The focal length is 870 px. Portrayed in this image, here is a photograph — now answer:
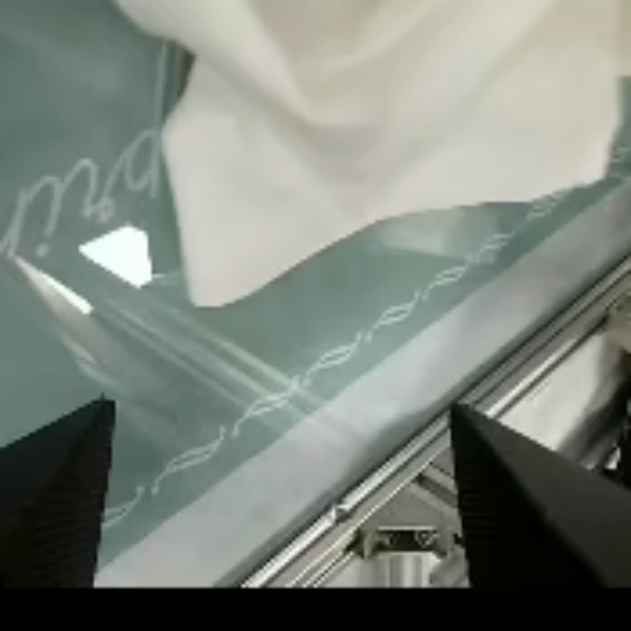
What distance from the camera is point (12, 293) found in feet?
0.717

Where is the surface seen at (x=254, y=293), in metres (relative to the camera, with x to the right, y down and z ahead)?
(-0.020, -0.007, 0.286)

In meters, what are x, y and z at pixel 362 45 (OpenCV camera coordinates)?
(0.015, -0.088, 0.280)

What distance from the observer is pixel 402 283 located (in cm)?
34.9

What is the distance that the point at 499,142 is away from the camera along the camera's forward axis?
36.0cm

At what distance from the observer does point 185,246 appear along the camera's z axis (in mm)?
254

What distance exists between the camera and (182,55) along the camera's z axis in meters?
0.230

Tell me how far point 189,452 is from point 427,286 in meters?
0.129

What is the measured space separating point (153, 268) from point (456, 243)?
160mm

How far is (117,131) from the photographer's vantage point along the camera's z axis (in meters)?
0.225

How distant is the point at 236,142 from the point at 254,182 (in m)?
0.015

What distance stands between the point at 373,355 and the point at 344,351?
0.020m

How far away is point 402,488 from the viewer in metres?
0.391

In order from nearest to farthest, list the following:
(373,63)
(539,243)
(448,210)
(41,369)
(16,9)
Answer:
(16,9), (41,369), (373,63), (448,210), (539,243)

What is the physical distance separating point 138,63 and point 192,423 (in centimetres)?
12.0

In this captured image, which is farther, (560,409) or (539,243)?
(560,409)

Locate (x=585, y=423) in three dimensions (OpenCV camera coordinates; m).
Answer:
(0.173, 0.069, 0.562)

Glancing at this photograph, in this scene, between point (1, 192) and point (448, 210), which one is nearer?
point (1, 192)

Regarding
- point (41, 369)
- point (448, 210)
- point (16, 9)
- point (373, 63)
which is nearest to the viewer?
point (16, 9)

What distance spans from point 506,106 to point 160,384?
18.5 centimetres

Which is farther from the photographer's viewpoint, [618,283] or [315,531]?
[618,283]

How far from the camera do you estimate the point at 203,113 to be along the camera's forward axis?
0.801 ft

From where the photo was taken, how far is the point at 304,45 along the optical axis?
26.1 centimetres
